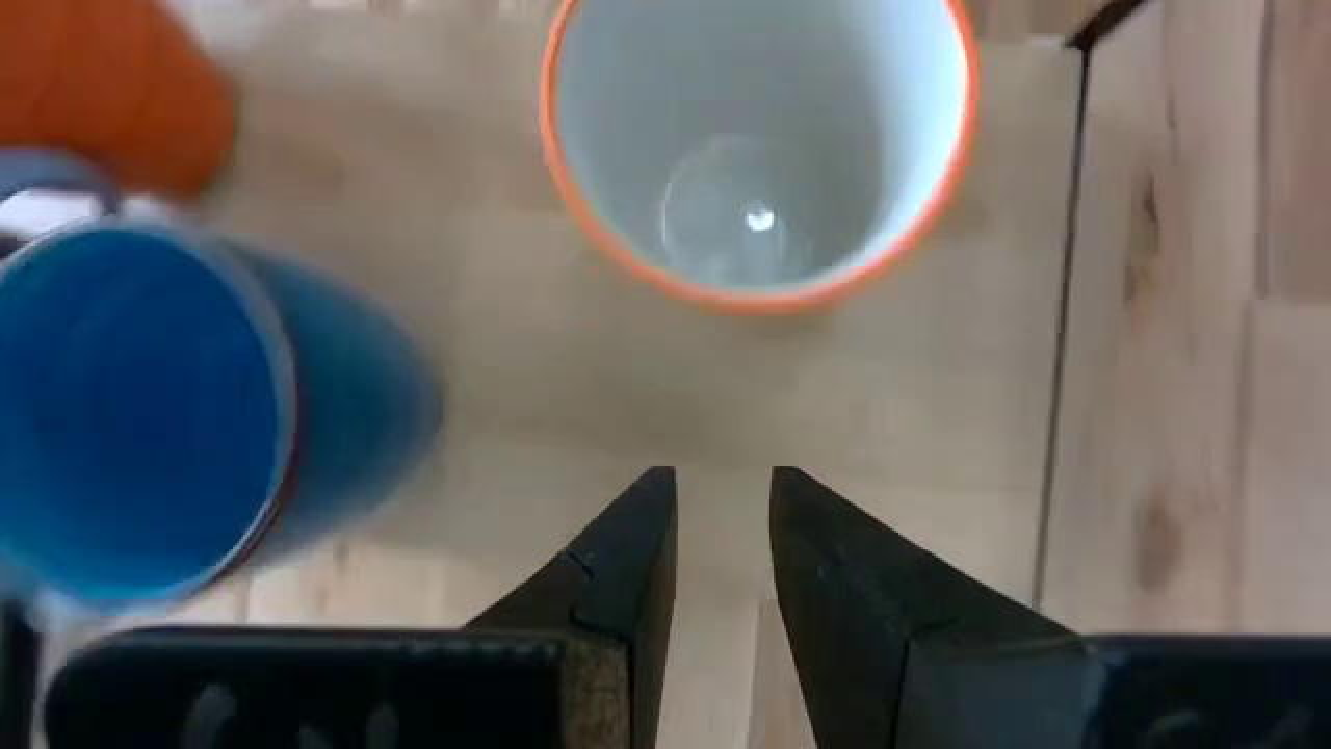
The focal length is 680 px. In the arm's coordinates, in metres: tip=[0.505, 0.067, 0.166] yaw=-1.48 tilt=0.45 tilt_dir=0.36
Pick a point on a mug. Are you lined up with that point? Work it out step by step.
Mug: at (169, 427)
Going straight down, the gripper lands at: (746, 465)
Gap right in the image ≈ -0.161 m
Gap up in the image ≈ 0.012 m
Image right, in the arm's axes = (cos(yaw), sin(yaw)) = (cos(-1.48), sin(-1.48)) = (0.091, -0.996)
Image up, in the arm's axes = (-sin(yaw), cos(yaw)) = (0.996, 0.091)
Move = gap right × image right + gap up × image up = -0.161 × (0.091, -0.996) + 0.012 × (0.996, 0.091) = (-0.003, 0.161) m
New position = tip + move = (0.505, 0.067) + (-0.003, 0.161) = (0.502, 0.228) m
Distance to move = √((-0.003)² + 0.161²) = 0.161 m
Lined up (within 0.02 m)? 0.161 ≥ 0.02, so no
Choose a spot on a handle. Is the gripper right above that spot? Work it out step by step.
Handle: at (34, 167)
Going straight down, the gripper lands at: (746, 465)
Gap right in the image ≈ -0.185 m
Gap up in the image ≈ 0.080 m
Image right, in the arm's axes = (cos(yaw), sin(yaw)) = (cos(-1.48), sin(-1.48)) = (0.091, -0.996)
Image up, in the arm's axes = (-sin(yaw), cos(yaw)) = (0.996, 0.091)
Move = gap right × image right + gap up × image up = -0.185 × (0.091, -0.996) + 0.080 × (0.996, 0.091) = (0.063, 0.192) m
New position = tip + move = (0.505, 0.067) + (0.063, 0.192) = (0.568, 0.259) m
Distance to move = √(0.063² + 0.192²) = 0.202 m
Lined up (within 0.02 m)? 0.202 ≥ 0.02, so no
